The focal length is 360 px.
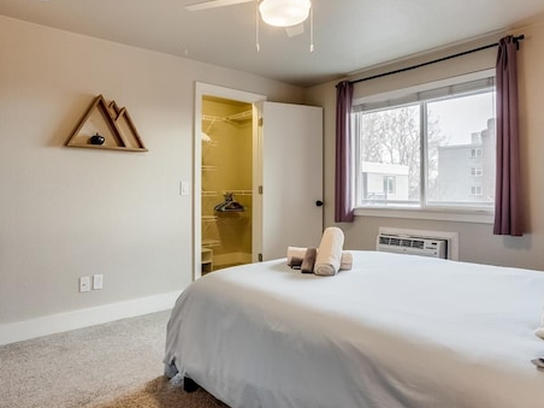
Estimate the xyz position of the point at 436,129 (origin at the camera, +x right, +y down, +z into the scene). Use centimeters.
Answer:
(152, -70, 349)

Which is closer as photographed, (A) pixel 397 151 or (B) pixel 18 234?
(B) pixel 18 234

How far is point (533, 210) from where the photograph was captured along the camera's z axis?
9.46ft

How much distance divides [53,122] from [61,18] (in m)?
0.76

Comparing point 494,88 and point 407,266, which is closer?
point 407,266

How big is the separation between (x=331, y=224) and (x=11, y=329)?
318cm

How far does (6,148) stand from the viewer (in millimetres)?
2464

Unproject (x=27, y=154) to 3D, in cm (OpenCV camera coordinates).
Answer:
(-183, -37, 256)

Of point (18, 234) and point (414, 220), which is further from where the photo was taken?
point (414, 220)

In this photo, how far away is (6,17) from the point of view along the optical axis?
2436mm

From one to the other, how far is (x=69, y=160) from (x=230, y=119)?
2.80m

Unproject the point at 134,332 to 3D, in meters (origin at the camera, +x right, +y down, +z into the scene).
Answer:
(-1.06, 0.99, 2.74)

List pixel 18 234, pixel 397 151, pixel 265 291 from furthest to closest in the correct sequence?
pixel 397 151 > pixel 18 234 > pixel 265 291

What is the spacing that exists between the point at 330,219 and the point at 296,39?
2.06m

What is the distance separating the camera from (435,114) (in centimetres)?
349

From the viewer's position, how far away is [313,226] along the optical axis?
4284mm

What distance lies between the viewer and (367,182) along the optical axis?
4023mm

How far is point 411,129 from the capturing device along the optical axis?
367cm

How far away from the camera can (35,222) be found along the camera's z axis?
8.57 ft

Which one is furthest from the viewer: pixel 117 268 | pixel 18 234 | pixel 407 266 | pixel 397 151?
pixel 397 151

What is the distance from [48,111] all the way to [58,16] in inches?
27.2

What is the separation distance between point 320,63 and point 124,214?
237 centimetres

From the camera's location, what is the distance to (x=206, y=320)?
1733 mm
